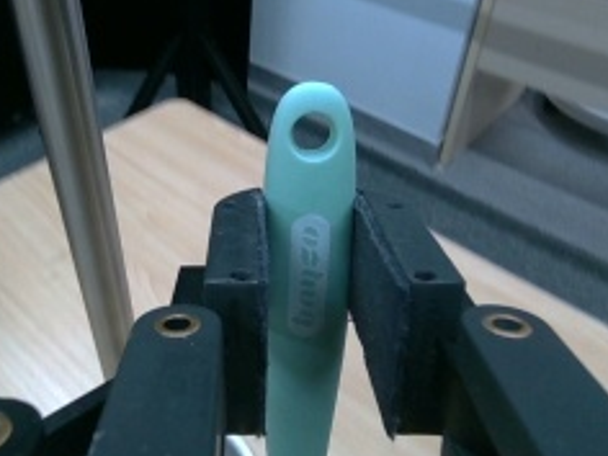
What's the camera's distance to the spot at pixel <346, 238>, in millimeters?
104 millimeters

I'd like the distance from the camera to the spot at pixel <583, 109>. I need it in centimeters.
178.6 centimeters

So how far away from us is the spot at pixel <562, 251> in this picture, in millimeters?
1463 millimeters

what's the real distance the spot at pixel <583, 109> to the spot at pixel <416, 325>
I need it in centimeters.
194.5 centimeters

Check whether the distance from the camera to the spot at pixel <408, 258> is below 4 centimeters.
no

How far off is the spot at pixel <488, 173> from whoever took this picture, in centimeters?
168.5 centimeters

